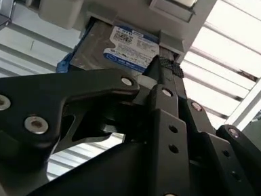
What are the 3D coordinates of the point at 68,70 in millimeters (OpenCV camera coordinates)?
(-52, -23, 228)

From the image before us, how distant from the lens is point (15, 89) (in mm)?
82

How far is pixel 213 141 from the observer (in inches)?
3.84

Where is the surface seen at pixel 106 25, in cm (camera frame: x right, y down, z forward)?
(-2.8, -8.6, 31.7)

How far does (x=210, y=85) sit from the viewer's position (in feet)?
1.33

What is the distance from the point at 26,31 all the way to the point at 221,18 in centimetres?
26.8

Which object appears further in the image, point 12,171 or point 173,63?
point 173,63

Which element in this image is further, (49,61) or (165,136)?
(49,61)

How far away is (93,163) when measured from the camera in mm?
76

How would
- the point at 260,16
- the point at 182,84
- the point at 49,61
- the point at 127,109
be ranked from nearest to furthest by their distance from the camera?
the point at 127,109, the point at 182,84, the point at 260,16, the point at 49,61

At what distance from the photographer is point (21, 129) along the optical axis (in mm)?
70

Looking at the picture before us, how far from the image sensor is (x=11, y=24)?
378 millimetres

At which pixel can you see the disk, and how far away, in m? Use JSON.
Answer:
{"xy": [128, 45], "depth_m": 0.296}

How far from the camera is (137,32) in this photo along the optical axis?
1.115 ft

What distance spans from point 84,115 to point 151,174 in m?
0.04

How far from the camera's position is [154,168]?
72mm

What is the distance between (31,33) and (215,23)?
255mm

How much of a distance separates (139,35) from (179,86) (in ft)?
0.67
